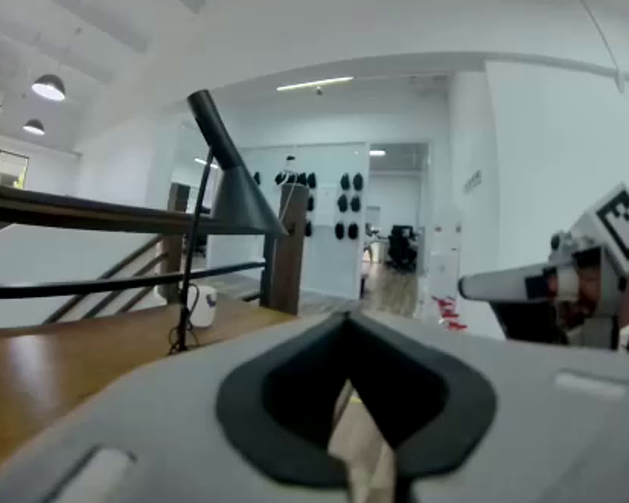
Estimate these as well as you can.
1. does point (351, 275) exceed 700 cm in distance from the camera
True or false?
False
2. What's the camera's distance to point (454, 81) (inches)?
78.8
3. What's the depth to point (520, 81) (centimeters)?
82.1
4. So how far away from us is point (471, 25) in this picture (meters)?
0.839
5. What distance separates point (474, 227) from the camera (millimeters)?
1553
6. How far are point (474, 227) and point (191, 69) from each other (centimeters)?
326.2
